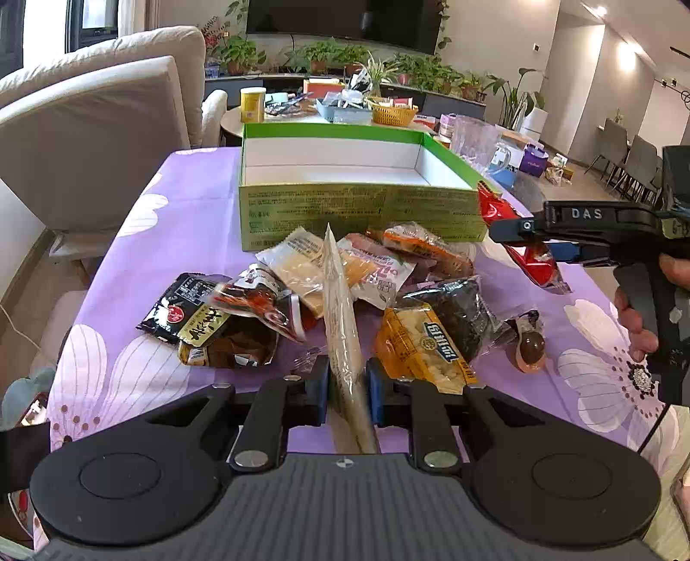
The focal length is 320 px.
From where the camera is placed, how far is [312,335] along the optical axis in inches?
9.06

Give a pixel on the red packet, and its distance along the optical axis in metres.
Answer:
(539, 263), 0.213 metres

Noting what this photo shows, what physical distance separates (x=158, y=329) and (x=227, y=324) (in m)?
0.061

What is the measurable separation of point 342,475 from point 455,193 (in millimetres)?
302

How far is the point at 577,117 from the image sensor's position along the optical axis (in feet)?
9.719

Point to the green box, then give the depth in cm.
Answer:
(358, 207), 29.0 cm

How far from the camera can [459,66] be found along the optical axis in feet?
7.661

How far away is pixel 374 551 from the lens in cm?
3.7

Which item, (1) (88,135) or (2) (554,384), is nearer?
(2) (554,384)

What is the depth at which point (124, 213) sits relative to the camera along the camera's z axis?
74.3 centimetres

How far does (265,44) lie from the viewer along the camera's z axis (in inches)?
75.98

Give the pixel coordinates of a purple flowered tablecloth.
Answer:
(194, 207)

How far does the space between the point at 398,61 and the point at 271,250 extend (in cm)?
278.6

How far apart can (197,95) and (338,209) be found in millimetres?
600

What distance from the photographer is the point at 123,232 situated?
0.288 metres

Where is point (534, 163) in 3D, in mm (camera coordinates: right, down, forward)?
(1622, -1072, 2250)

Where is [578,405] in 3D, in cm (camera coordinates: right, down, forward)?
(19.6, 9.7, 20.6)

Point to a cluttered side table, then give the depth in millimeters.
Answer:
[345, 108], 959 millimeters

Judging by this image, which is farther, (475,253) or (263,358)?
(475,253)

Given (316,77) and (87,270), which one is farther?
(316,77)

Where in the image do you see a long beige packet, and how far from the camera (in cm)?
(339, 302), 15.1 cm

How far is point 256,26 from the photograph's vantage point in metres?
1.799

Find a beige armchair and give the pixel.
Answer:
(86, 143)
